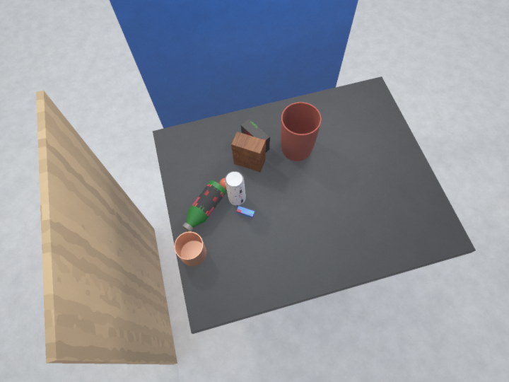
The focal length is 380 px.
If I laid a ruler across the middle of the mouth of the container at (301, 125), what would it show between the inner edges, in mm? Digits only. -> 109
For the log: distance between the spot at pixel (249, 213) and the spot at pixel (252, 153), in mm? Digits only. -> 181
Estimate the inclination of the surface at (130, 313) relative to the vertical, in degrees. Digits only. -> 0
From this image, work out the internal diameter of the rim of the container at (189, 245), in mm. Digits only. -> 75
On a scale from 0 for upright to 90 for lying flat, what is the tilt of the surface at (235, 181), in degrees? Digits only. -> 90
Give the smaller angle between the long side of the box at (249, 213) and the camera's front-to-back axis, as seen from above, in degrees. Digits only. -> 68
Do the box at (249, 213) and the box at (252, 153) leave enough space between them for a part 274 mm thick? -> nope
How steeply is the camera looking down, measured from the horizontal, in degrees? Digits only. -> 65
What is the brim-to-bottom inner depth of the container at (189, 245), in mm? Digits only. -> 76
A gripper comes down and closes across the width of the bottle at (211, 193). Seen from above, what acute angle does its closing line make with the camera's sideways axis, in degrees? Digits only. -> 35
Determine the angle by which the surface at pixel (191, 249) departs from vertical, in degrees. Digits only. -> 90
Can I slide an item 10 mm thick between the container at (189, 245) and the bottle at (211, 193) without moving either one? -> yep
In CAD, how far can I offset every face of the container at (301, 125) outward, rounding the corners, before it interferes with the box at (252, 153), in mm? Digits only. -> 55
